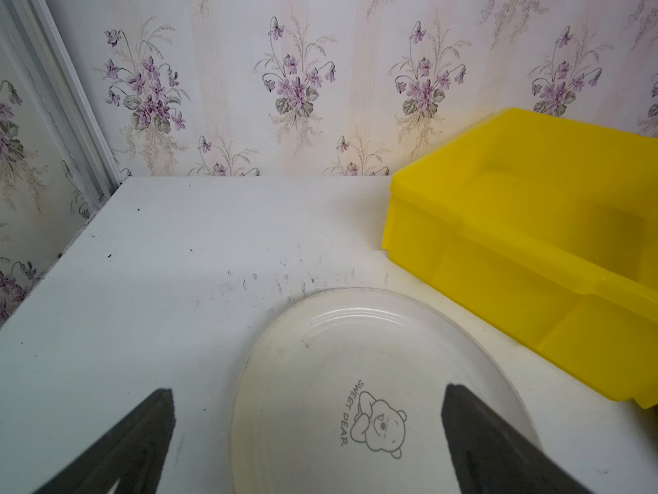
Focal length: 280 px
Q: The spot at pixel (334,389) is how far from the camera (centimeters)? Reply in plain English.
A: Relative to the camera, the spot at pixel (334,389) sits at a depth of 22.0 cm.
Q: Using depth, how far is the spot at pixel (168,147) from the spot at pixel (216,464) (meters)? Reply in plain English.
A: From the spot at pixel (168,147) to the spot at pixel (216,464) it is 0.440 m.
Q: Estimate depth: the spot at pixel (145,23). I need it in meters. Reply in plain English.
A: The spot at pixel (145,23) has a depth from the camera of 0.369 m.
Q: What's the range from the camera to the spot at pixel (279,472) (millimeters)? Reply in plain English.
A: The spot at pixel (279,472) is at a depth of 180 mm.
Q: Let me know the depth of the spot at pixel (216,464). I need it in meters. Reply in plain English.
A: The estimated depth of the spot at pixel (216,464) from the camera is 0.182 m.
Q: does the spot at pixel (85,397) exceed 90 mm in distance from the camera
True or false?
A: True
